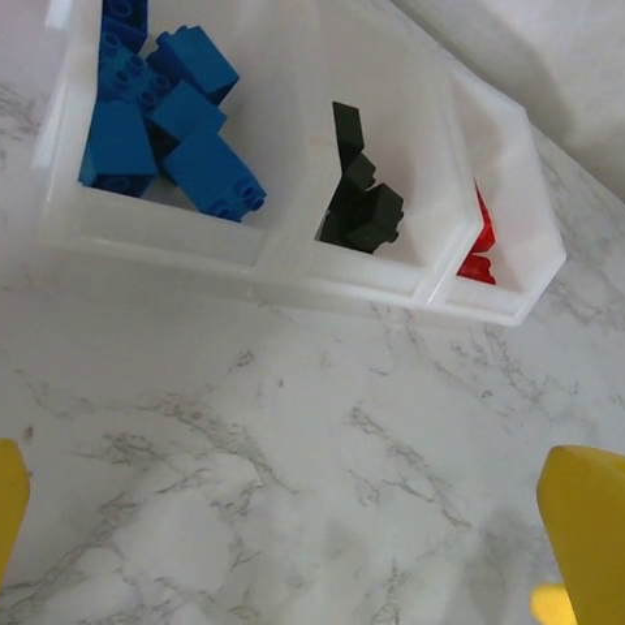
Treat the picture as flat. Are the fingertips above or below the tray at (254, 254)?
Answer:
below
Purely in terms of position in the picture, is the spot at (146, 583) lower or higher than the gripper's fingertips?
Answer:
lower
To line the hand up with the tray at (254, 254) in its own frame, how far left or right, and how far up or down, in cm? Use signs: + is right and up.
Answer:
[-1.6, -3.2]
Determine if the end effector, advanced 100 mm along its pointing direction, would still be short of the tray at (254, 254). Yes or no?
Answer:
yes
